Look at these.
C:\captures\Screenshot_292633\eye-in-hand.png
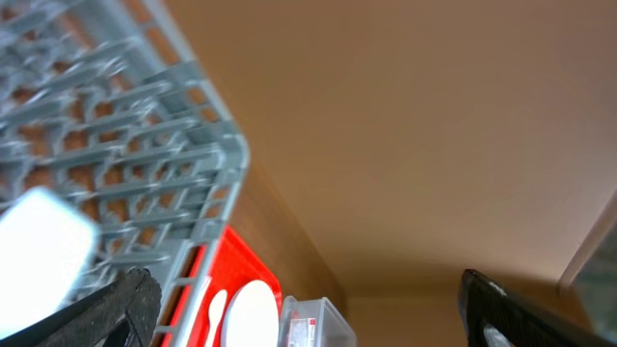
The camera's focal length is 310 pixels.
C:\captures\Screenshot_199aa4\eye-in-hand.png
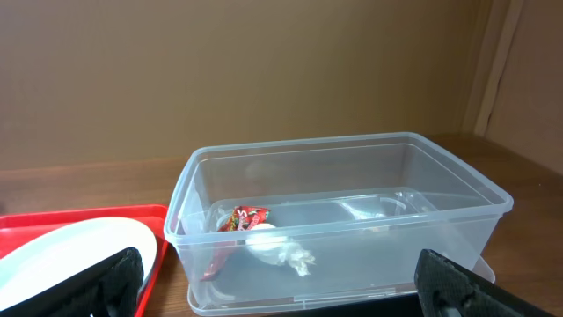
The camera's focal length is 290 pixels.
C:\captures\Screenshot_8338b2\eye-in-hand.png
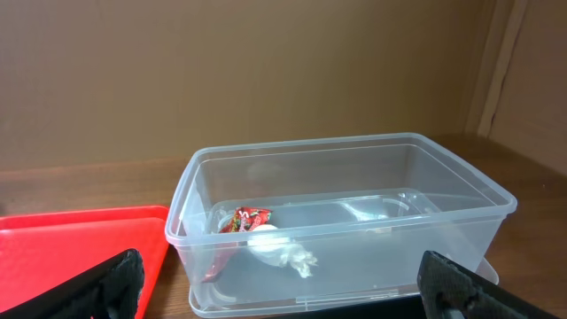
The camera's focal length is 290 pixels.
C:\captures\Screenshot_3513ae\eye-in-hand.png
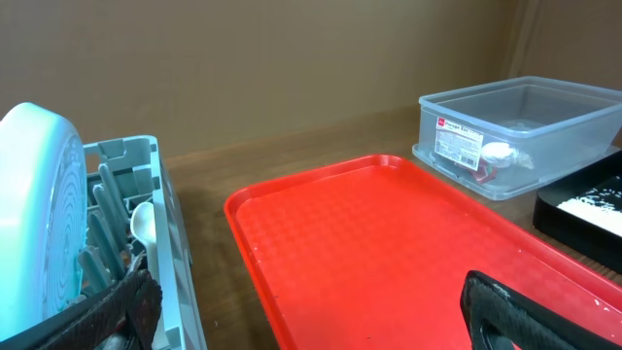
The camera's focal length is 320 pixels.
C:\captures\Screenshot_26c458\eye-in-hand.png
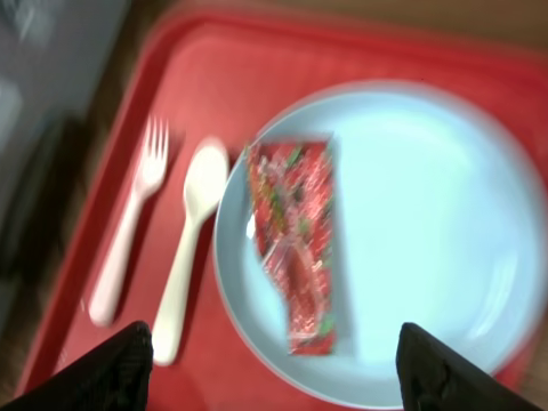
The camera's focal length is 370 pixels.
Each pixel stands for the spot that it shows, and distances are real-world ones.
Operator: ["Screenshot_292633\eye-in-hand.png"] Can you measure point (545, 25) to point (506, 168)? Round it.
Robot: Roughly 30 centimeters.
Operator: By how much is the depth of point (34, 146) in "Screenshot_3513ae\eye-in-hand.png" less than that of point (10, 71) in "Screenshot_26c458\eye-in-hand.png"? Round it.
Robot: 11 centimeters.
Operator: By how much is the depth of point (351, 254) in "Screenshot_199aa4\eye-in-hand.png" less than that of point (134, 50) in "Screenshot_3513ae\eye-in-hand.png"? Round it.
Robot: 23 centimeters.
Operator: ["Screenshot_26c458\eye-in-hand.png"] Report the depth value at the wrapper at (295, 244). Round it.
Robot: Roughly 24 centimeters.
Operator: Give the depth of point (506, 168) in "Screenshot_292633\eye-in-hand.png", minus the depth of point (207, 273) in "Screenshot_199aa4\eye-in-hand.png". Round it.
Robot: 38 centimeters.
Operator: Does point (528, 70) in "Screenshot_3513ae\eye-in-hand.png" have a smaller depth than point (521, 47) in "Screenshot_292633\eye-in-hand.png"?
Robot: No.
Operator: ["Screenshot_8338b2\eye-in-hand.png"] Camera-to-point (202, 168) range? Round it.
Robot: Roughly 36 centimeters.
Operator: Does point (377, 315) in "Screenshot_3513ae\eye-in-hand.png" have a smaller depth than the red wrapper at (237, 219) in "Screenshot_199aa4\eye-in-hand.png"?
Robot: Yes.
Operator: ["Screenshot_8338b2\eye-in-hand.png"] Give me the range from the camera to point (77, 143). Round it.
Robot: Roughly 58 centimeters.
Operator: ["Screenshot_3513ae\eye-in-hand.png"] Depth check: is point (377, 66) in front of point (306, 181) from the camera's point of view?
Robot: No.
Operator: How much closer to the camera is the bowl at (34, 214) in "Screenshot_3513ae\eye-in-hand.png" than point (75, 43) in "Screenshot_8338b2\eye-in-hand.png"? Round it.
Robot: 36 centimeters.
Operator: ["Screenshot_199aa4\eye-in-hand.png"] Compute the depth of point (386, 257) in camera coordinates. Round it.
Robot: Roughly 26 centimeters.
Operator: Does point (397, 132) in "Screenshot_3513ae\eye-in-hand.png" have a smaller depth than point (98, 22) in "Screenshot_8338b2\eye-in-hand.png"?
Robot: No.
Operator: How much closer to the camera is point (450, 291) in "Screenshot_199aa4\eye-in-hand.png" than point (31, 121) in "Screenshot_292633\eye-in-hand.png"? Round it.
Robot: 20 centimeters.
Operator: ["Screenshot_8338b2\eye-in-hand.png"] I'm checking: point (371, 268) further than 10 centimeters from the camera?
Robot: Yes.
